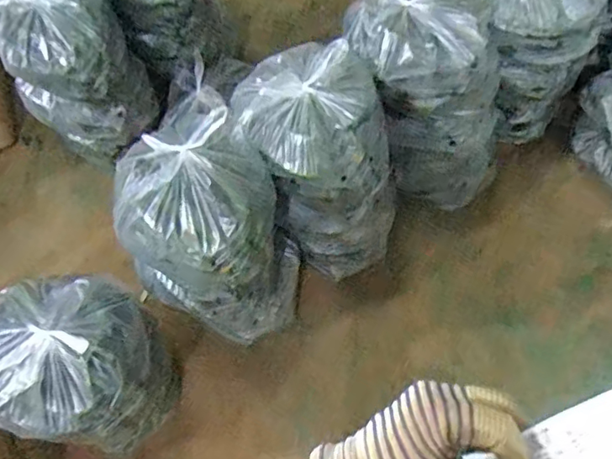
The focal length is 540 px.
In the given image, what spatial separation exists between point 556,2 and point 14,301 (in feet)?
4.553

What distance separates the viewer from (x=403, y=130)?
4.421 feet

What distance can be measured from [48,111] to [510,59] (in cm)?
126.7

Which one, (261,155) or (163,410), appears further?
(163,410)

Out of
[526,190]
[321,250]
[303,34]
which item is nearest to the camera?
[321,250]

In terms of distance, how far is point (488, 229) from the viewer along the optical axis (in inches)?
59.14

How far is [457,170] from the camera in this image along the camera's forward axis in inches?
55.96

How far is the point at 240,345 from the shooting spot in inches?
54.78

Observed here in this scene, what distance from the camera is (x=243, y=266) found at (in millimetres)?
1112

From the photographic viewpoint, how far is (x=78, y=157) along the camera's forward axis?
1.807m

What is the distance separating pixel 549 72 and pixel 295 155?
72.3 cm

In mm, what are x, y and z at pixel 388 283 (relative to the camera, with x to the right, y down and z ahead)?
(223, 146, 1450)

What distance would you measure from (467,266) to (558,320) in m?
0.263

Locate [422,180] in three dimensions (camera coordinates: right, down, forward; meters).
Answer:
(0.305, -0.128, 1.421)

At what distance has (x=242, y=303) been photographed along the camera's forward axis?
1.231 metres

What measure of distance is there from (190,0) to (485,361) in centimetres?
126.0

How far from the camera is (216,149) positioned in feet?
3.838

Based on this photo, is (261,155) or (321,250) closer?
(261,155)

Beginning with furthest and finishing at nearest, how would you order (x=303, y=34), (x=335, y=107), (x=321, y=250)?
(x=303, y=34) → (x=321, y=250) → (x=335, y=107)

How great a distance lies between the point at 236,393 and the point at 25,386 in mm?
501

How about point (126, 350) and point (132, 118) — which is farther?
point (132, 118)

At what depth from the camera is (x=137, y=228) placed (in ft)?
3.778

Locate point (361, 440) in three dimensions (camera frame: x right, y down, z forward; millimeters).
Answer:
(35, 134, 338)
